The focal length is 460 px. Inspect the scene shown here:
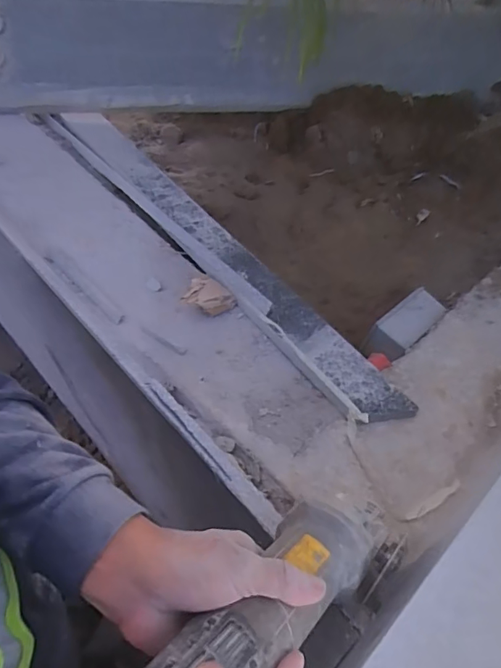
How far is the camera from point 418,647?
0.317 meters

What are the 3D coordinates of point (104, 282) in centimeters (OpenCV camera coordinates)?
(-19.3, -6.9, 61.4)

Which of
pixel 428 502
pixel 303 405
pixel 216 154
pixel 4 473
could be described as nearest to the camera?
pixel 4 473

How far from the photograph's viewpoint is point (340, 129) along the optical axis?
86.6 centimetres

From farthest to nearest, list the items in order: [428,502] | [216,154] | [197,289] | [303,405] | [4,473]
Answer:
1. [216,154]
2. [197,289]
3. [303,405]
4. [428,502]
5. [4,473]

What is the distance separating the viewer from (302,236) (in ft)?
2.703

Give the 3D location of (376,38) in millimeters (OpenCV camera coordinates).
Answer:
(233, -547, 834)

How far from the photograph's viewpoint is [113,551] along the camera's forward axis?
28.6 cm

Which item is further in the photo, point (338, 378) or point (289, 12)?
point (289, 12)

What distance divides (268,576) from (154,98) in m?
0.854

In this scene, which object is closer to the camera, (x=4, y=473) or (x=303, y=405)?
(x=4, y=473)

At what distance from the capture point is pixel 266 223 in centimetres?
82.2

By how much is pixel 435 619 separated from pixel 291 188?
2.472 feet

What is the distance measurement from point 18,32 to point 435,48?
78.5cm

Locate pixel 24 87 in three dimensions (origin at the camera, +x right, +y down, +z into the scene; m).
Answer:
(-0.406, -0.444, 0.827)

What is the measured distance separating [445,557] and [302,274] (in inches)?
20.53

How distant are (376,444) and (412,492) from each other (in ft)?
0.196

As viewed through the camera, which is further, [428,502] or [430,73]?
[430,73]

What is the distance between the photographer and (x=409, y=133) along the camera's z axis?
36.02 inches

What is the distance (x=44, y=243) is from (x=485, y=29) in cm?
94.8

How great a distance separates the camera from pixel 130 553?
282mm

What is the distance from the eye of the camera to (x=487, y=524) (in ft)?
1.188

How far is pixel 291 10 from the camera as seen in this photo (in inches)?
29.69
